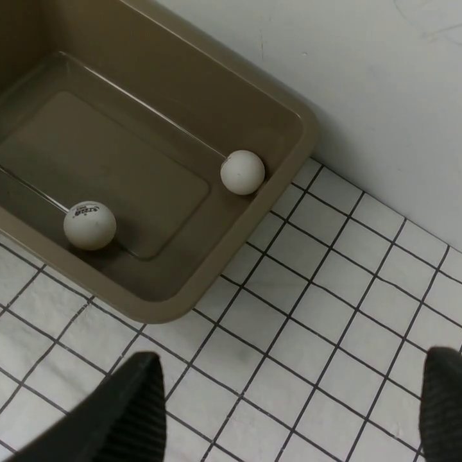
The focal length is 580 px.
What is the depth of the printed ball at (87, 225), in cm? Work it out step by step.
Physical size: about 4.1 cm
Opposite edges: (63, 225), (116, 225)
Apparent size = 116 - 63 = 53 px
Depth = focal length * physical size / apparent size = 580 * 4.1 / 53 = 44.9 cm
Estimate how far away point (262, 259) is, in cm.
51.9
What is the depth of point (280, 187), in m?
0.448
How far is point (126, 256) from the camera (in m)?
0.495
